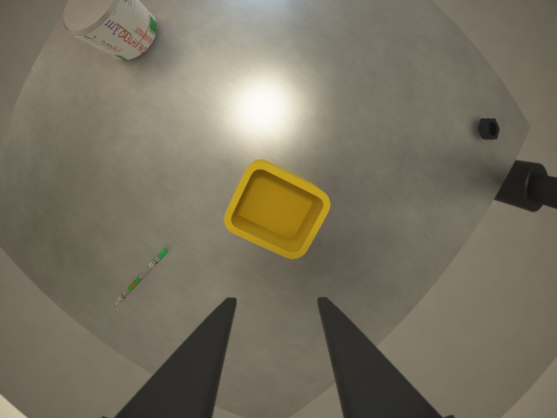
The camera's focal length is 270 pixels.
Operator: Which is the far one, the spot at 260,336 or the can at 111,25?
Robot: the spot at 260,336
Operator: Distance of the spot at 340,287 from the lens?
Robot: about 361mm
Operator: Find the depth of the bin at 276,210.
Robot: about 328mm
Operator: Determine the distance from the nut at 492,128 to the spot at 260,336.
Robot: about 477mm
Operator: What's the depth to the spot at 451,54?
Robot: about 292mm
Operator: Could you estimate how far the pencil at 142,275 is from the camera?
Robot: about 335mm
